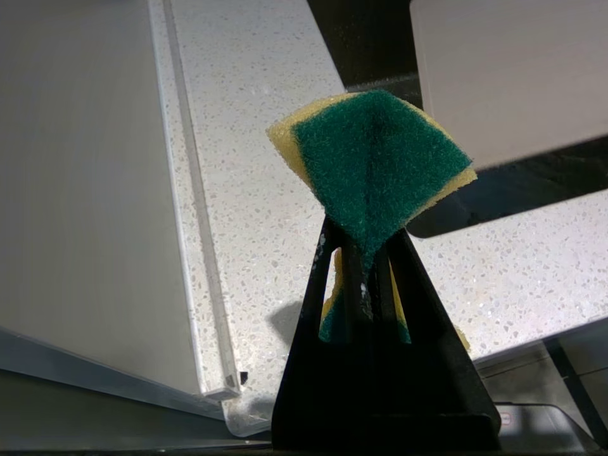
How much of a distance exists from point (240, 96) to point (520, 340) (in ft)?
1.085

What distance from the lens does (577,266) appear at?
11.82 inches

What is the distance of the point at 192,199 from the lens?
0.354m

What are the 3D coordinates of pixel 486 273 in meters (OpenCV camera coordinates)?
(0.138, 0.035, 0.304)

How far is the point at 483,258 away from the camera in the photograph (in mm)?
309

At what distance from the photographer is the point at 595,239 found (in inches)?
12.15

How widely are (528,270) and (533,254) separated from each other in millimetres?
14

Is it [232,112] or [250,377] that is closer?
[250,377]

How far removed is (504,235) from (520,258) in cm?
2.2

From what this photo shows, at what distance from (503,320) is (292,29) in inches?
14.78

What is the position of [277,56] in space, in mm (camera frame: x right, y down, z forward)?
(-27, -184, 445)

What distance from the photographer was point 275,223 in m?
0.345

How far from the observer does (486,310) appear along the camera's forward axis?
0.292 m

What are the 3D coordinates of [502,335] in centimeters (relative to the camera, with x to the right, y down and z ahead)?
(14.1, 7.6, 28.3)

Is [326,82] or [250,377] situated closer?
[250,377]

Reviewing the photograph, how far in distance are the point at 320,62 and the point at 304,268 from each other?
241mm

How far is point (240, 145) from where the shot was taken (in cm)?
38.5

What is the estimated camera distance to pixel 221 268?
0.329 m

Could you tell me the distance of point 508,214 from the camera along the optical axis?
32.8 centimetres
